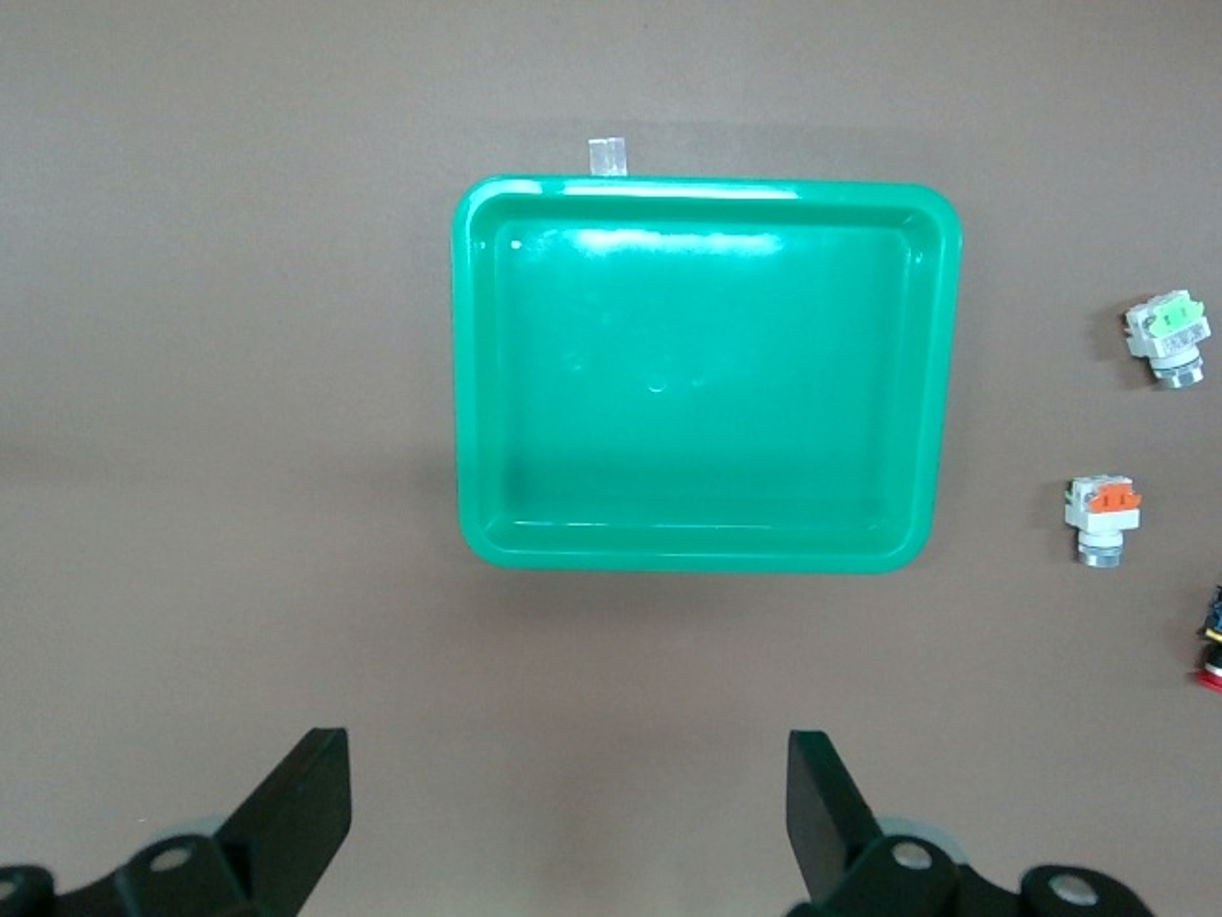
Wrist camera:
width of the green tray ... 13 in.
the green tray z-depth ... 21 in.
